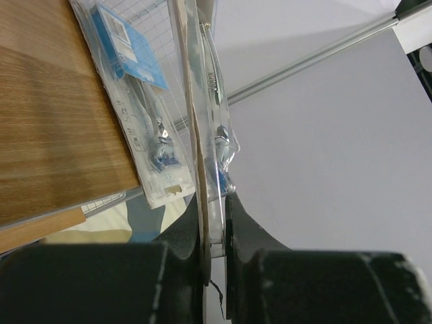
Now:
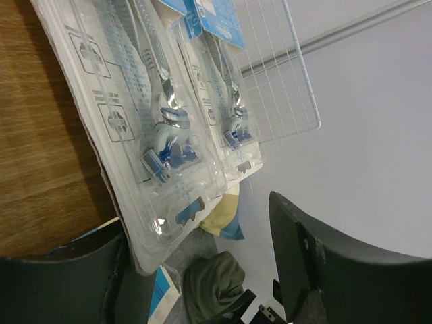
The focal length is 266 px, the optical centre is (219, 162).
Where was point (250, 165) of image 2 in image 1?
[180, 188]
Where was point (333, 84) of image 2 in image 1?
[266, 125]
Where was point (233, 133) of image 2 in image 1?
[159, 158]
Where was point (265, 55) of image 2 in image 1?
hidden
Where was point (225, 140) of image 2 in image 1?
[151, 164]
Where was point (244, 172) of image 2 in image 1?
[174, 194]
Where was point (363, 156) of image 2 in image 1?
[301, 185]
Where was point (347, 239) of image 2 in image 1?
on the gripper
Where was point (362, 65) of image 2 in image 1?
[287, 108]
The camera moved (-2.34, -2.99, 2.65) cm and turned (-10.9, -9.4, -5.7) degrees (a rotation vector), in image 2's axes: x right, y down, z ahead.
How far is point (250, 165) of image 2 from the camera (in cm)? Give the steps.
Match in image 1: (180, 188)
Lens distortion: small
Without the rotation = (180, 188) rotated by (10.9, 9.4, 5.7) degrees = (224, 135)
Parallax in y = 135 − 165 = -30 px
Pixels from centre = 135 − 162 = -27 px
Depth = (focal length × move down − pixels from centre × move ahead) / parallax = (266 × (-2.99) − (-27) × 2.65) / (-30) = (-795.34 − (-71.55)) / (-30) = -723.79 / (-30) = 24.1 cm
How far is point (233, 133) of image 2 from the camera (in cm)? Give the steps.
Match in image 1: (159, 158)
Lens distortion: small
Without the rotation = (159, 158) rotated by (10.9, 9.4, 5.7) degrees = (206, 103)
Parallax in y = 103 − 133 = -30 px
Pixels from centre = 103 − 162 = -59 px
Depth = (focal length × move down − pixels from centre × move ahead) / parallax = (266 × (-2.99) − (-59) × 2.65) / (-30) = (-795.34 − (-156.35)) / (-30) = -638.99 / (-30) = 21.3 cm
